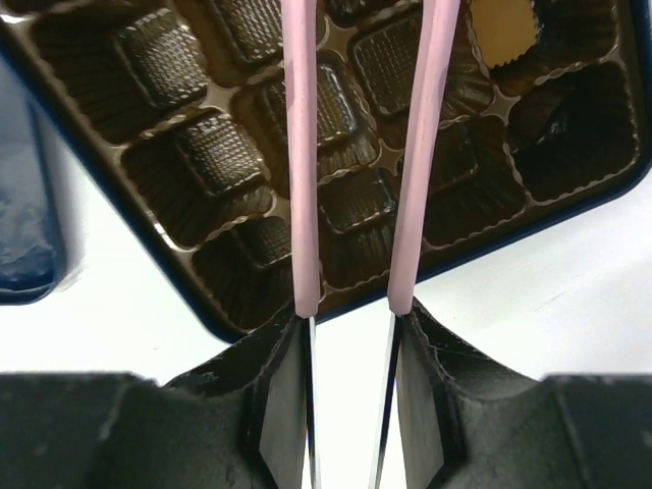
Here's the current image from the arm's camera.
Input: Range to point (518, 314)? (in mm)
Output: about 246 mm
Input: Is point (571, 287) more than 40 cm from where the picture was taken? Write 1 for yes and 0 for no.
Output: 0
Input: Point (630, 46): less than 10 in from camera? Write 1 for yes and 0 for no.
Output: 1
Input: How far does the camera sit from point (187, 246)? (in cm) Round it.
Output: about 17 cm
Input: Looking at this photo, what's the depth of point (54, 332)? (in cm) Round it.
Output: about 25 cm
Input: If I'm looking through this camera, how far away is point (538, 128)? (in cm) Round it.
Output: about 17 cm
